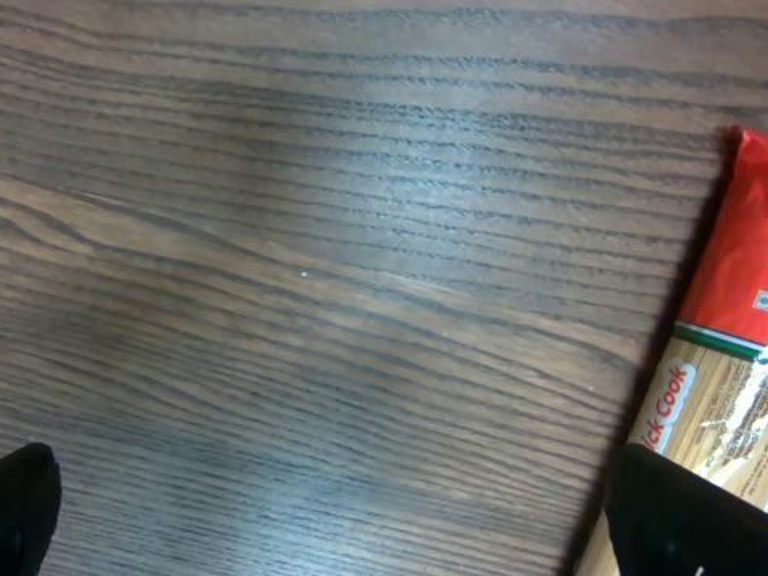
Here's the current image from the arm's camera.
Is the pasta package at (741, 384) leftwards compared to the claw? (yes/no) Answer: no
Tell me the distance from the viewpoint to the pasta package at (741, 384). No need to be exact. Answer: I'd say 17 cm.
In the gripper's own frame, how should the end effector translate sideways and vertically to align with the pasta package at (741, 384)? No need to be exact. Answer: Move 13 cm right and 3 cm down.
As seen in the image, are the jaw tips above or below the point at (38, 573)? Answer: In the image, the jaw tips are above the point at (38, 573).
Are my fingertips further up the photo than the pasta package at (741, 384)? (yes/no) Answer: No.
